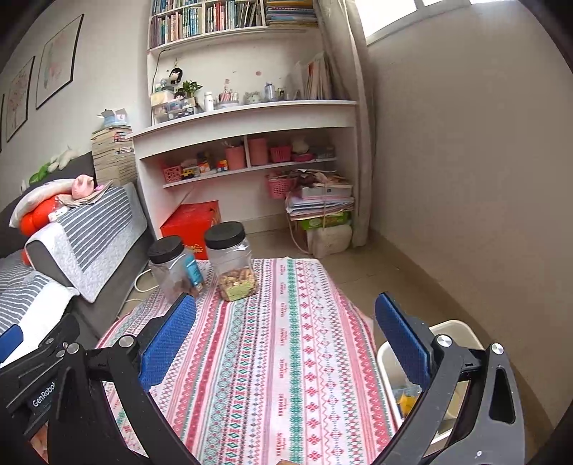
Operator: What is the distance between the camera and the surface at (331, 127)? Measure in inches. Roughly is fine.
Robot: 34 inches or so.
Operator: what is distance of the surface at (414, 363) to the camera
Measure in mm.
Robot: Its depth is about 63 millimeters.
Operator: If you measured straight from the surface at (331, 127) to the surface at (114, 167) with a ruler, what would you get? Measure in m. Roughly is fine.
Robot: Looks like 1.10 meters.
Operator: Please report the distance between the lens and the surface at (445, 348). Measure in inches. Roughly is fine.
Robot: Its depth is about 2 inches.
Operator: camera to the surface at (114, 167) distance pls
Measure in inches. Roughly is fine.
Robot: Estimated at 33 inches.
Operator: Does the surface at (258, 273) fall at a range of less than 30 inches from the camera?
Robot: Yes.
